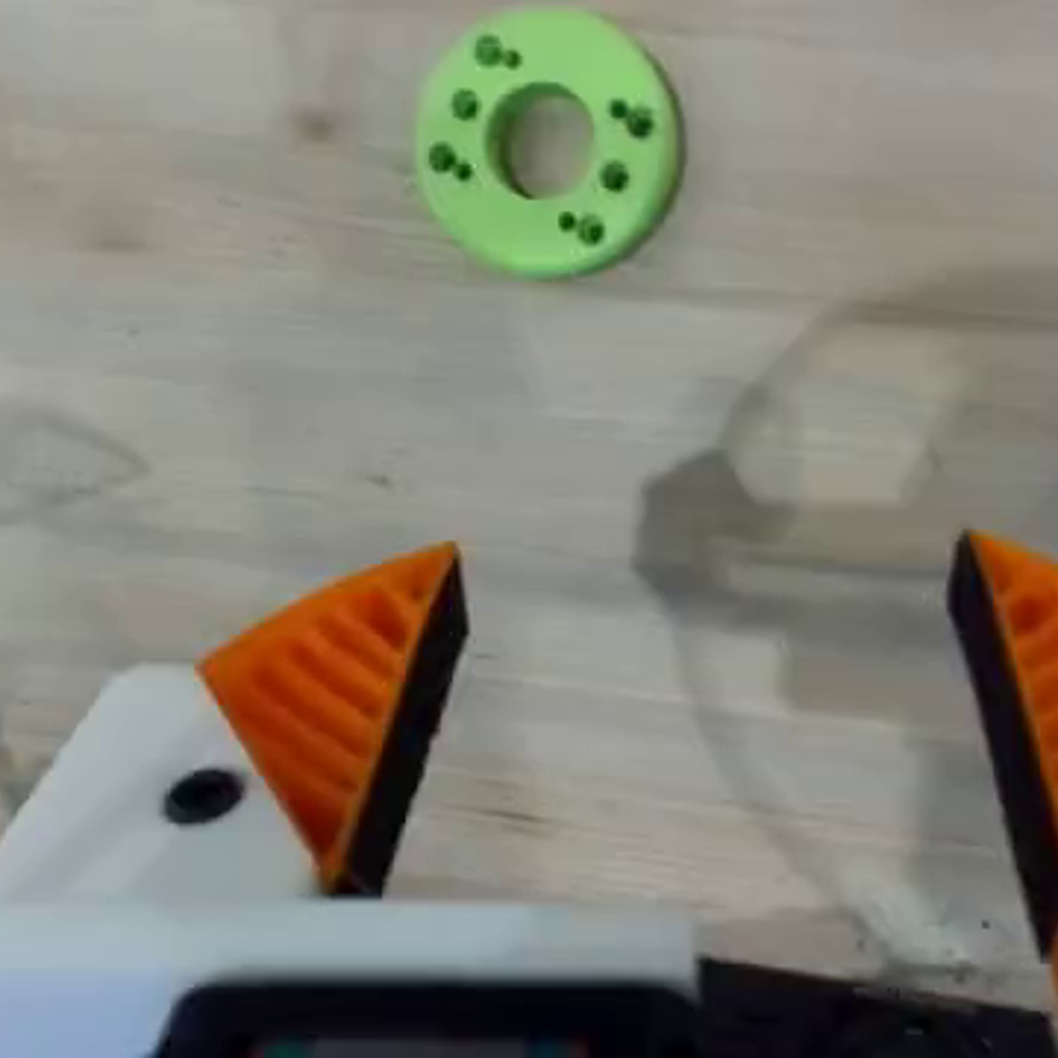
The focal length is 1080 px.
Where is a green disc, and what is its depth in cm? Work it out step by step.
Location: (542, 48)
Edges: (415, 142), (680, 142)
Size in pixels = 680 − 415 = 265 px
Real size ≈ 9.0 cm
Depth = focal length × real size ÷ size in pixels = 1080 × 9.0 ÷ 265 = 36.7 cm
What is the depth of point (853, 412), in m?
0.38
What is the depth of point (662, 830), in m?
0.41
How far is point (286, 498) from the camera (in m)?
0.41
